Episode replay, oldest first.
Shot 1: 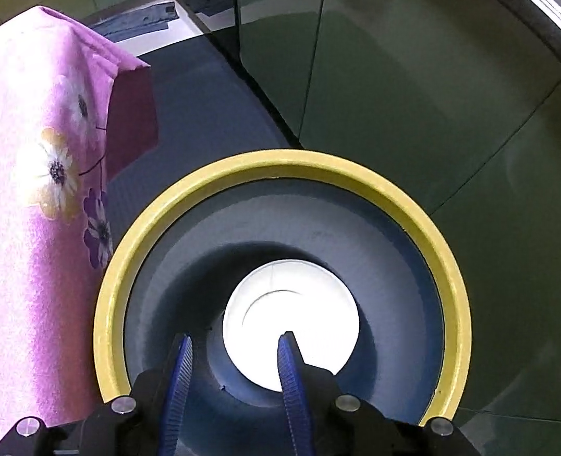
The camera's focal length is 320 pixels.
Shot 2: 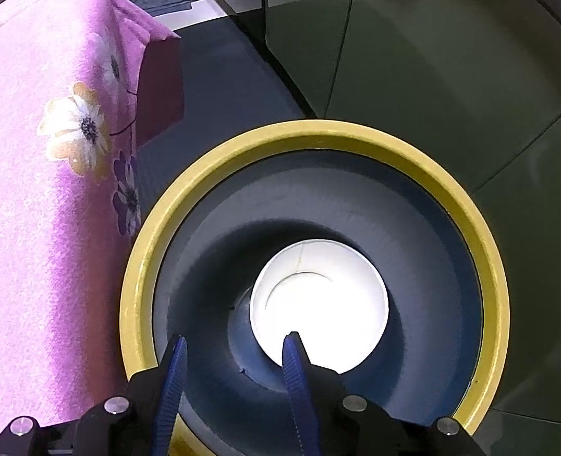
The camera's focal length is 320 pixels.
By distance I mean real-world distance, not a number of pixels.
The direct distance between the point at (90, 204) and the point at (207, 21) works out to 143.7 cm.
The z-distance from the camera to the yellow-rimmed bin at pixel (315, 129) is 19.7 cm.
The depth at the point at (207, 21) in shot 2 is 121.7 cm.
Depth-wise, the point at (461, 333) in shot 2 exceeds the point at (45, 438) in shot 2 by 14.3 cm.
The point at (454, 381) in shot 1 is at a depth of 17.1 cm.
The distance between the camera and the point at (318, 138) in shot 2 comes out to 20.0 cm.
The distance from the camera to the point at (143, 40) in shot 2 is 26.2 cm.
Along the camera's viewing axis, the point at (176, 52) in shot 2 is 37.4 cm out.
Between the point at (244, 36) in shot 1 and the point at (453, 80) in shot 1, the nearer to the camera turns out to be the point at (453, 80) in shot 1.
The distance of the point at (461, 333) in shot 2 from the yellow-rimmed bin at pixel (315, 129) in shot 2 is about 17.1 cm.
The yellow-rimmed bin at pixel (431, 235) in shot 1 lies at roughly 20.7 cm from the camera.
